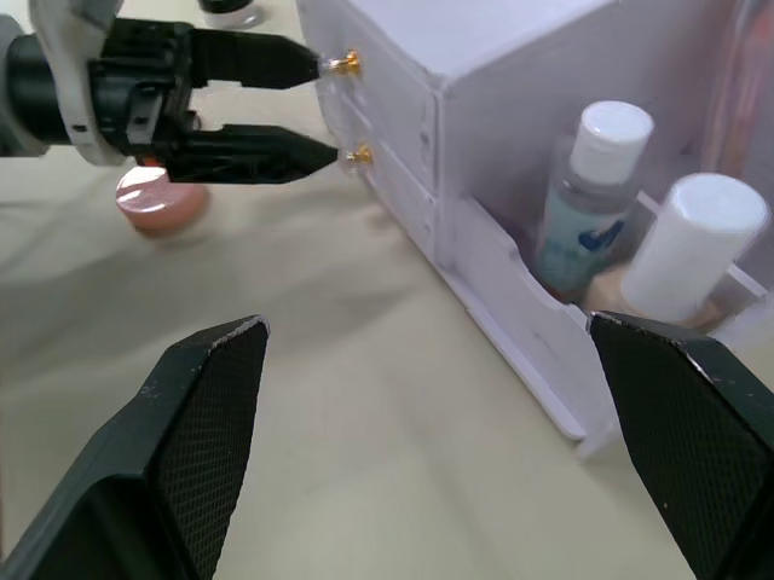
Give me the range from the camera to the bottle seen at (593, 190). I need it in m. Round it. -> About 0.16 m from the camera.
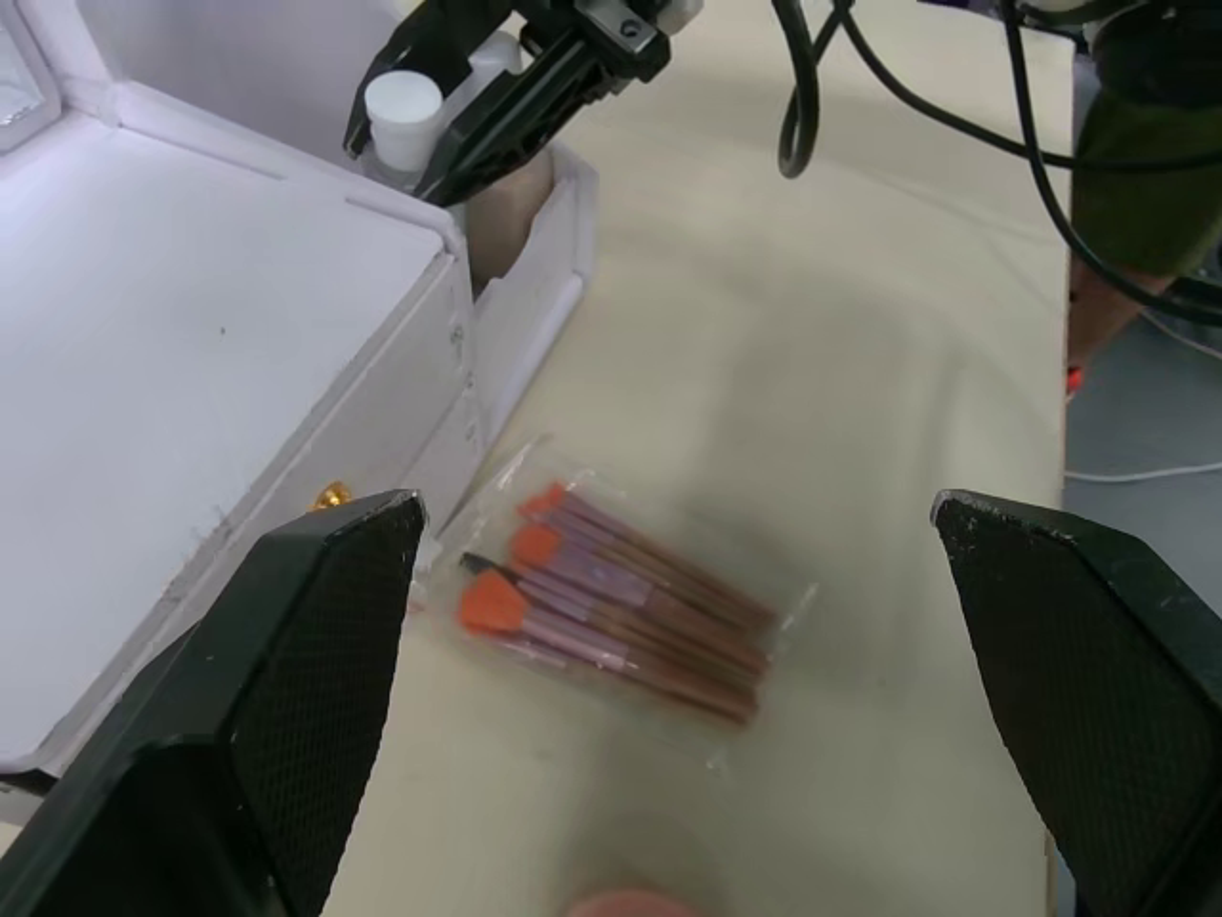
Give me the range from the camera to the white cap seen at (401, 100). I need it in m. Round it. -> About 0.23 m from the camera.
